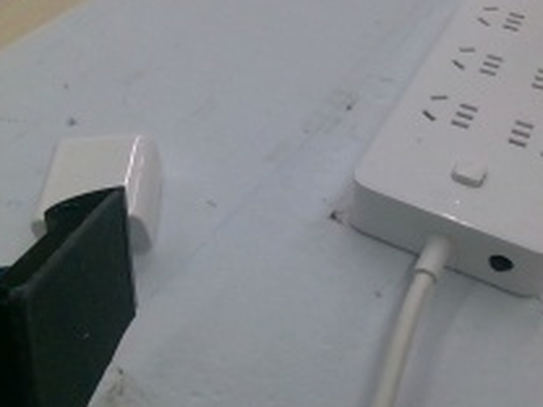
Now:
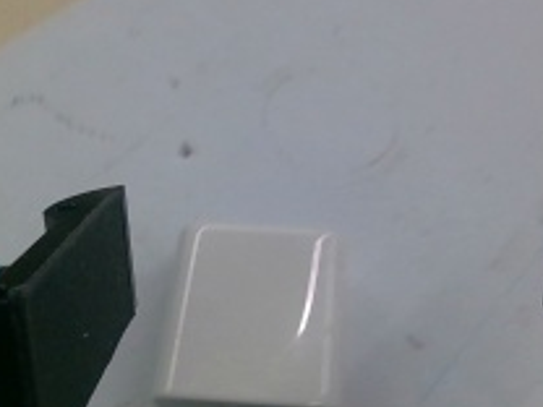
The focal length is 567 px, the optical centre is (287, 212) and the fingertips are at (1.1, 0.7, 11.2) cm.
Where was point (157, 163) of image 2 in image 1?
[52, 131]
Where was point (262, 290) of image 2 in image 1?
[103, 172]
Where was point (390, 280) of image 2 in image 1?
[199, 173]
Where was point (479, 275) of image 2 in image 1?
[258, 164]
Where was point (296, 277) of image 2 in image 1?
[126, 165]
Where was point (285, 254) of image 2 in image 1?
[116, 148]
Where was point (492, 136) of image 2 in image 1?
[275, 91]
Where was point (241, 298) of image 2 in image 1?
[90, 177]
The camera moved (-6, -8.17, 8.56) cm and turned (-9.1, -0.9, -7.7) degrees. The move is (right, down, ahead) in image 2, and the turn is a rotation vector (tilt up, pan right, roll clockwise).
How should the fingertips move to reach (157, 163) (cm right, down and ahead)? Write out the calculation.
Match in image 1: (52, 131)
Lens distortion: small
Corrected for the turn = (52, 131) rotated by (9.1, 0.9, 7.7) degrees = (73, 5)
Parallax in y = 5 - 163 = -158 px
Pixels from centre = 5 - 212 = -207 px
Depth = (focal length * move down - pixels from centre * move ahead) / parallax = (567 * (-8.17) - (-207) * 8.56) / (-158) = (-4632.39 - (-1771.92)) / (-158) = -2860.47 / (-158) = 18.1 cm
Right of the camera = (x - centre x) * depth / focal length = (157 - 287) * 18.1 / 567 = -4.1 cm
Down from the camera = (y - centre y) * depth / focal length = (163 - 212) * 18.1 / 567 = -1.6 cm
From the fingertips = (right, down, depth) - fingertips = (-4.1, -1.6, 18.1) - (1.1, 0.7, 11.2) = (-5.2, -2.3, 6.9) cm
If I closed now, would that point be between the fingertips? no
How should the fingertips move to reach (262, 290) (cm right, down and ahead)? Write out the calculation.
Match in image 1: (103, 172)
Lens distortion: small
Corrected for the turn = (103, 172) rotated by (9.1, 0.9, 7.7) degrees = (121, 56)
Parallax in y = 56 - 290 = -234 px
Pixels from centre = 56 - 212 = -156 px
Depth = (focal length * move down - pixels from centre * move ahead) / parallax = (567 * (-8.17) - (-156) * 8.56) / (-234) = (-4632.39 - (-1335.36)) / (-234) = -3297.03 / (-234) = 14.1 cm
Right of the camera = (x - centre x) * depth / focal length = (262 - 287) * 14.1 / 567 = -0.6 cm
Down from the camera = (y - centre y) * depth / focal length = (290 - 212) * 14.1 / 567 = 1.9 cm
From the fingertips = (right, down, depth) - fingertips = (-0.6, 1.9, 14.1) - (1.1, 0.7, 11.2) = (-1.7, 1.2, 2.9) cm
If I closed now, would that point be between the fingertips? no
